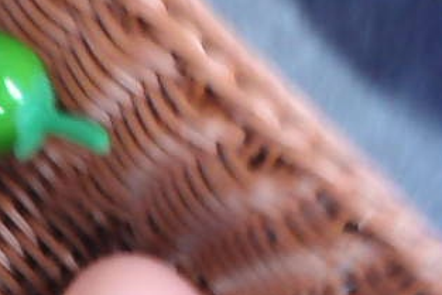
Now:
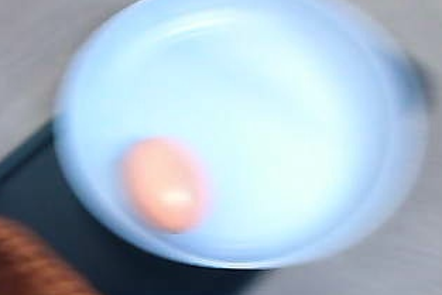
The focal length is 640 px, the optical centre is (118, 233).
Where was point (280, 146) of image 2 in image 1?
out of view
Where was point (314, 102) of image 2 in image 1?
out of view
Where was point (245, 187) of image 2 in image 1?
out of view
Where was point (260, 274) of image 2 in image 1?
out of view
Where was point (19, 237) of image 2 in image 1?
out of view
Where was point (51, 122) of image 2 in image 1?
out of view
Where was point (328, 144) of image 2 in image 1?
out of view
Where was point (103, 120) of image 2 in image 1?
out of view
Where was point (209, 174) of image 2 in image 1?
out of view
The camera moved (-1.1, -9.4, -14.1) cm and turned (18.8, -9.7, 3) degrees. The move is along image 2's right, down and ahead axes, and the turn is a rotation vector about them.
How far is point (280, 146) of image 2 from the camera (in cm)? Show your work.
Match in image 1: out of view, so can't triangulate
Depth ≈ 40.3 cm
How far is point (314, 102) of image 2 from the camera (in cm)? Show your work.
Match in image 1: out of view, so can't triangulate
Depth ≈ 41.2 cm
